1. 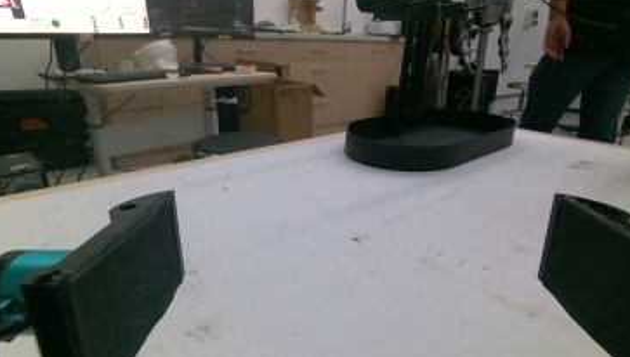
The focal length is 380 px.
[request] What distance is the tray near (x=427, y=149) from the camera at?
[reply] 417 mm
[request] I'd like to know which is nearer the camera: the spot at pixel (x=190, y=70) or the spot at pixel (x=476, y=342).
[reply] the spot at pixel (x=476, y=342)
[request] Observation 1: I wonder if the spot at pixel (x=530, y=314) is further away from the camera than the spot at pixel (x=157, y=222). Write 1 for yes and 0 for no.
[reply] 1
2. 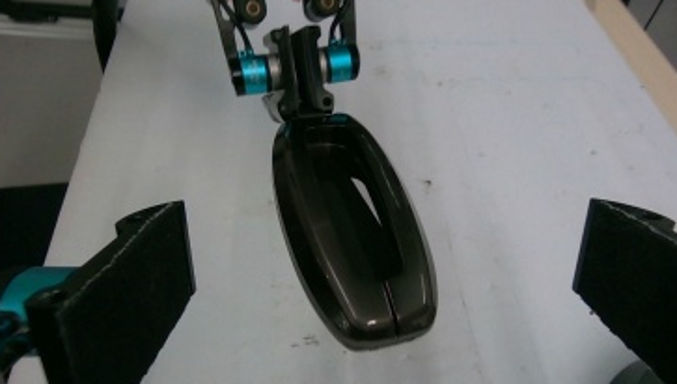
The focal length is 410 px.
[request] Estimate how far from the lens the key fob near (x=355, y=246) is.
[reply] 117 mm
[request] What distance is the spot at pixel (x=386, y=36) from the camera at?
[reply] 404 mm
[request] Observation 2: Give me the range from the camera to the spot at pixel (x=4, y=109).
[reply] 1051 mm
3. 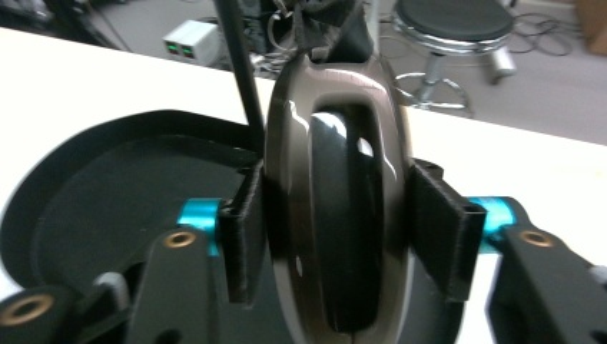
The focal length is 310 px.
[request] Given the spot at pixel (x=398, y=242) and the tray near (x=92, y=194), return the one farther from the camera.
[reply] the tray near (x=92, y=194)
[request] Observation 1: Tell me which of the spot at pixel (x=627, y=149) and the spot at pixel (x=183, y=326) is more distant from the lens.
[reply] the spot at pixel (x=627, y=149)
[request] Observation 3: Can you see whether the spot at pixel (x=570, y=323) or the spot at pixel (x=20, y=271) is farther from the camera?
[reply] the spot at pixel (x=20, y=271)
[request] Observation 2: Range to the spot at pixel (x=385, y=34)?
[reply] 406 mm
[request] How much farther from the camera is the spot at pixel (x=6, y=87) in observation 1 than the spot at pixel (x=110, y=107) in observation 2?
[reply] 2090 mm
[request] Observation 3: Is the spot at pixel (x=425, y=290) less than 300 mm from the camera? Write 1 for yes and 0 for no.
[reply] 1
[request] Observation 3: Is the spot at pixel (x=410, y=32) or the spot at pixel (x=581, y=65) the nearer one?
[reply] the spot at pixel (x=410, y=32)
